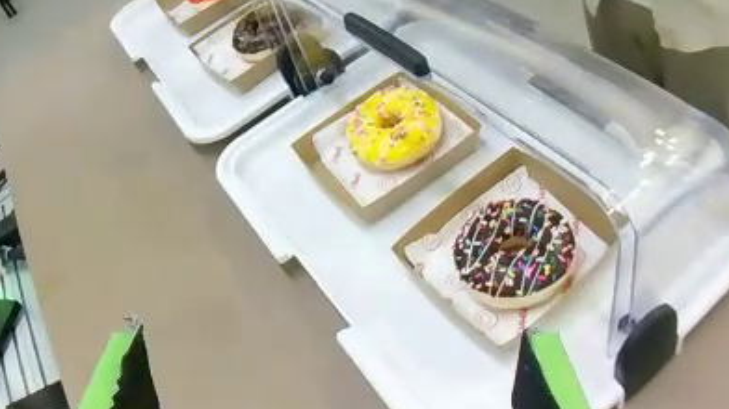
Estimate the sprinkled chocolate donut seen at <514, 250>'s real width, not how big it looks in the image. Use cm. That'd be about 9.4 centimetres.
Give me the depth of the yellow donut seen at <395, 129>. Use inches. Somewhere near 24.8 inches.
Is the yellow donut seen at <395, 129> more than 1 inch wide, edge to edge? yep
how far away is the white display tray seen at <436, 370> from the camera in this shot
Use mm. Roughly 477 millimetres from the viewpoint.
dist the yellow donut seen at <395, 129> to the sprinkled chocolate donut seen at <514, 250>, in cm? Close to 18.2 centimetres.
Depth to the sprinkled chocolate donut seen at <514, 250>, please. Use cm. About 49.6 centimetres.
